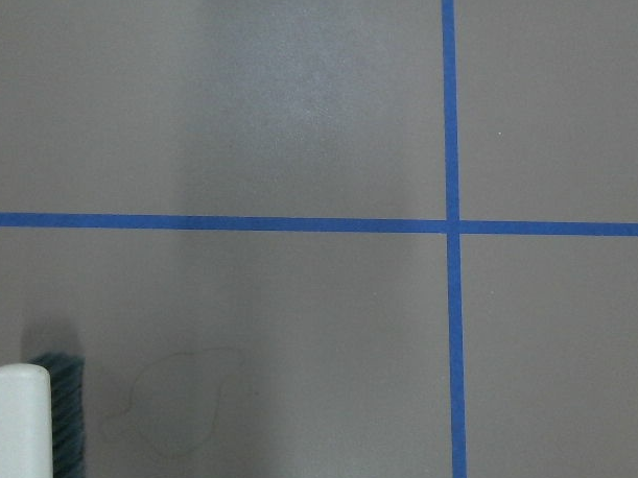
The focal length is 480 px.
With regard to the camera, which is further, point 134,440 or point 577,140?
point 577,140

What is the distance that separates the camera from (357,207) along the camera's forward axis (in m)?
0.355

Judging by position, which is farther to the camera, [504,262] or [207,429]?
[504,262]

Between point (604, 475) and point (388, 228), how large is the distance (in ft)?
0.758

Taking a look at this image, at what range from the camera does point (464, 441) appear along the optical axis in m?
0.337

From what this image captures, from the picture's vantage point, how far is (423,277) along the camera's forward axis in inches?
13.81

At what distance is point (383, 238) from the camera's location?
353mm

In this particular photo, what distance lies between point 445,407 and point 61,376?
0.865ft

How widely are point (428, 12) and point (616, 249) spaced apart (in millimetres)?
231

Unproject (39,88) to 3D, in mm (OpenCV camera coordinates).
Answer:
(-206, -111, 355)

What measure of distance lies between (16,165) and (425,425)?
34.5 centimetres

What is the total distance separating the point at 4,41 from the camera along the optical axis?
0.358 metres

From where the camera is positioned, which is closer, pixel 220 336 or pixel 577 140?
pixel 220 336

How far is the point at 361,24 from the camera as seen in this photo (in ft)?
1.222

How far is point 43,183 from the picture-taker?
34.7cm

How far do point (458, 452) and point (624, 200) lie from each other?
0.225 m

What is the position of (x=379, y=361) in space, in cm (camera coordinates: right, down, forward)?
(4.3, 8.7, 34.2)

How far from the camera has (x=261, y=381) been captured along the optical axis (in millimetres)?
337

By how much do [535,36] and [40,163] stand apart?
386 mm

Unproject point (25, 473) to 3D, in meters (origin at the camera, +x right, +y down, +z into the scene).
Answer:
(-0.169, 0.135, 0.276)

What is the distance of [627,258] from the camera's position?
35.9 centimetres
